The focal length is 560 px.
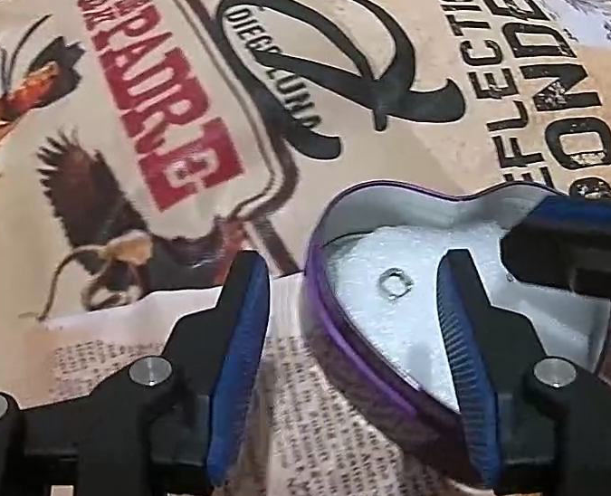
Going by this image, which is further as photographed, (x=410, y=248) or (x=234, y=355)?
(x=410, y=248)

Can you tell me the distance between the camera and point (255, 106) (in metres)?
0.225

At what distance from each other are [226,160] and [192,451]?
0.155 meters

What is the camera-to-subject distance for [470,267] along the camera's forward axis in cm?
11.4

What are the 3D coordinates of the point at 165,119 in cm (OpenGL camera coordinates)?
(-5.9, 5.1, -22.1)

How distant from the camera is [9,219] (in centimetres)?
21.7

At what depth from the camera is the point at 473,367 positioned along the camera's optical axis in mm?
92

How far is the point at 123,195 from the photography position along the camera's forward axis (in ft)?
0.686

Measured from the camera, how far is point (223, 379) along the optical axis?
0.290 feet

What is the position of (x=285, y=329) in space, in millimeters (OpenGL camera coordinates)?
(-7, -28, -188)

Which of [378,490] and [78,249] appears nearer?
[378,490]

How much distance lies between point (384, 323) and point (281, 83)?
118 mm

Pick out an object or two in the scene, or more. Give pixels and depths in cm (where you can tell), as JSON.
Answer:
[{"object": "small ring", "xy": [399, 284]}, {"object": "newspaper-print blanket", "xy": [535, 52], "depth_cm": 26.1}, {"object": "open heart-shaped tin", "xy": [354, 341], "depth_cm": 15.2}]

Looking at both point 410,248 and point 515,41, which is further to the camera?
point 515,41

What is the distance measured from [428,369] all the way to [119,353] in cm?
10.8

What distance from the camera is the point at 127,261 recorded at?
203 millimetres

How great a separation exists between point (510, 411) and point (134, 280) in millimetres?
154

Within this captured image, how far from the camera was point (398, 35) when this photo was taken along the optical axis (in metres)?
0.255
